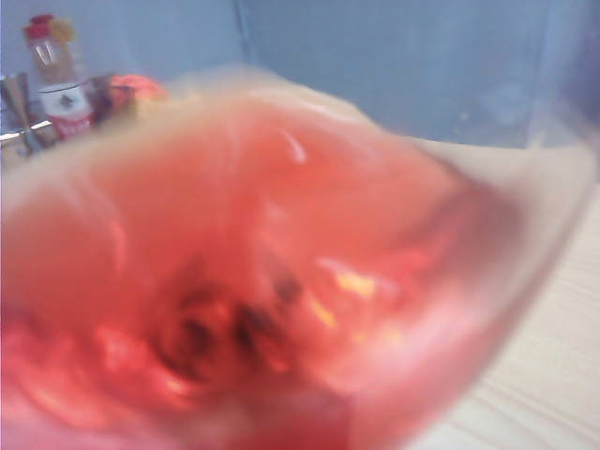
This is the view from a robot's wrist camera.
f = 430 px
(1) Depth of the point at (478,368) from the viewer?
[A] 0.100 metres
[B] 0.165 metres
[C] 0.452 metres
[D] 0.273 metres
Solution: [D]
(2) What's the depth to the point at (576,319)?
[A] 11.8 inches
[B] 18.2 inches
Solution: [A]
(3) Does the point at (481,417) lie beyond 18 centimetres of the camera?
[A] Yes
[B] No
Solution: [A]
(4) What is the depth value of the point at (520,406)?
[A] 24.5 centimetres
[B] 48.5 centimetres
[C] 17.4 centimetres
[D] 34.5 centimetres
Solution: [A]
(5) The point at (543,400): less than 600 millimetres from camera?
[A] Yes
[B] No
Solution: [A]
